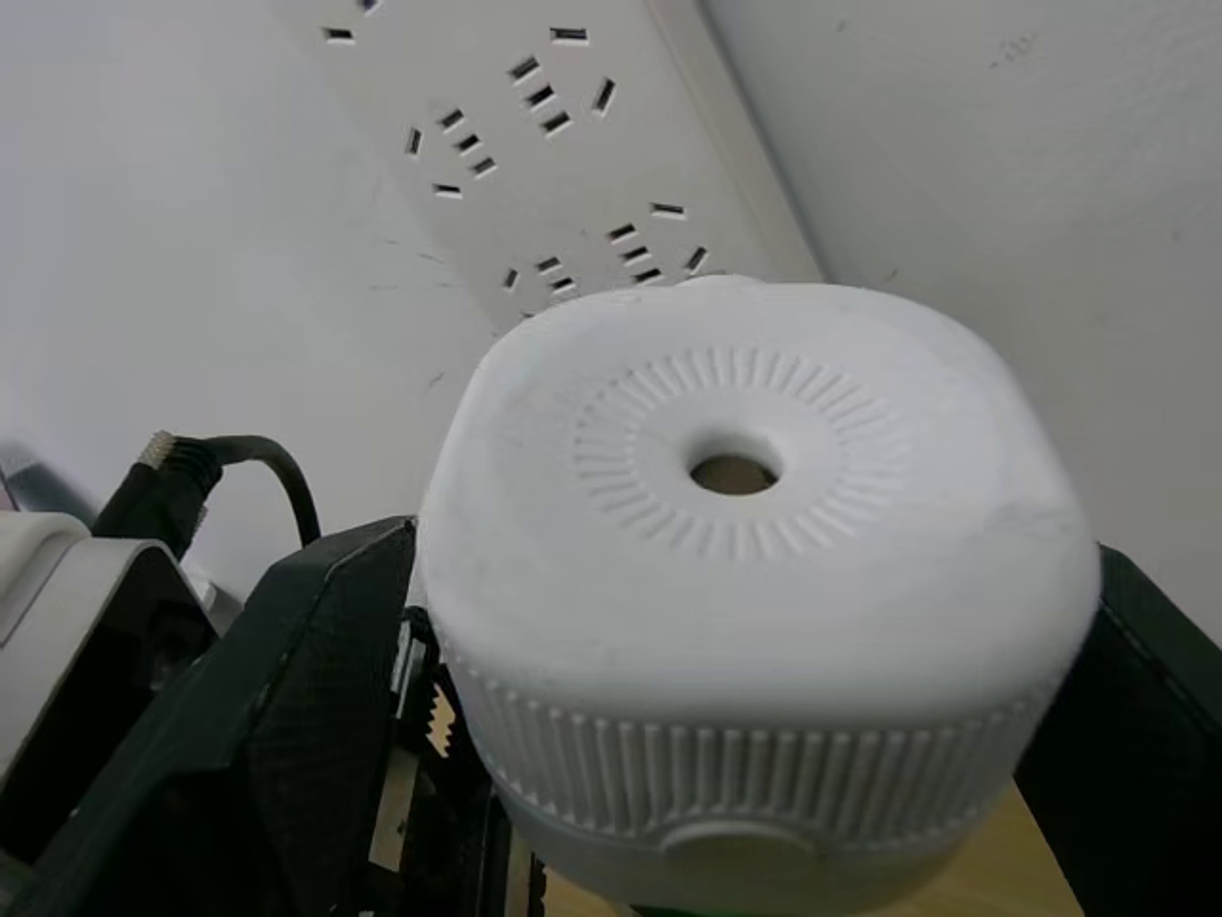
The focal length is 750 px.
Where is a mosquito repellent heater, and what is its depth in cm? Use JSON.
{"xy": [757, 574], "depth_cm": 6.2}
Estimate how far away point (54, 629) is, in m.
0.086
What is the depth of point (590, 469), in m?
0.070
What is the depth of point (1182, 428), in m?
0.183
